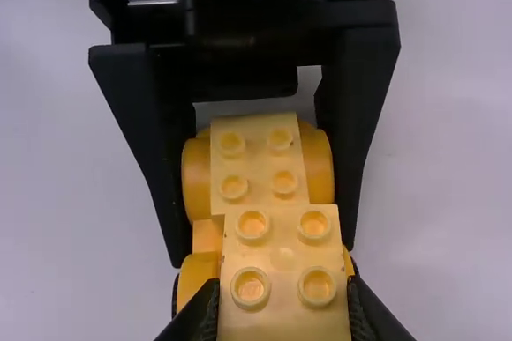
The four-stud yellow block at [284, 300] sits 1 centimeter from the gripper's fingertips.
